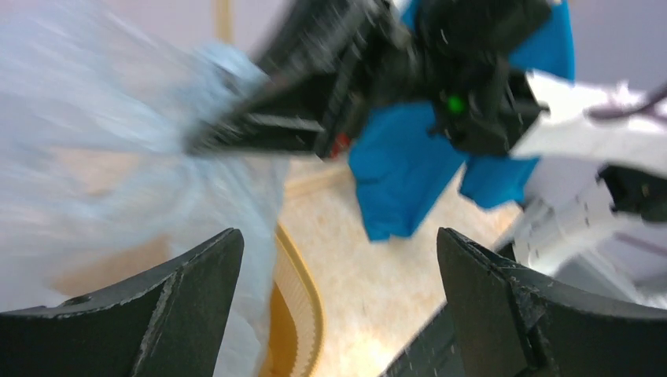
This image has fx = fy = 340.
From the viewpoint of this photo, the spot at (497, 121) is 26.6cm away.
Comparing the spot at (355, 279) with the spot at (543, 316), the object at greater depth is the spot at (355, 279).
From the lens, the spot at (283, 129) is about 20.3cm away.
